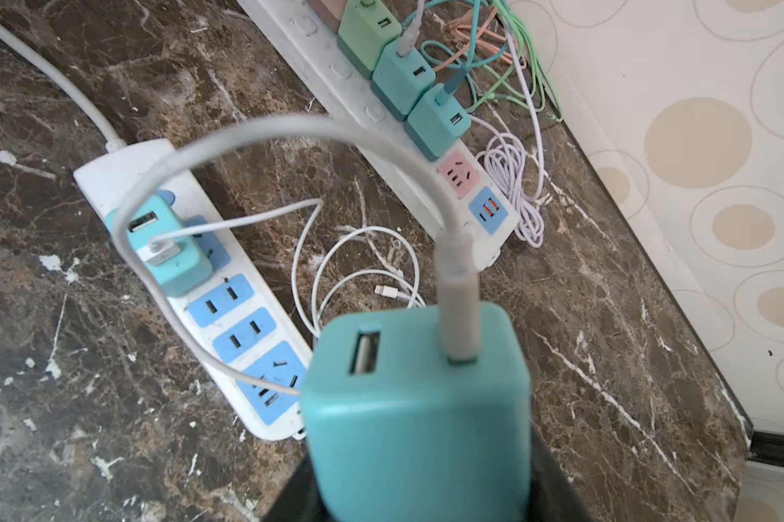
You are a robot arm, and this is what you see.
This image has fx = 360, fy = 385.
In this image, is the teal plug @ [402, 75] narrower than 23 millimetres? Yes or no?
No
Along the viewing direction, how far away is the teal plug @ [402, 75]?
268 millimetres
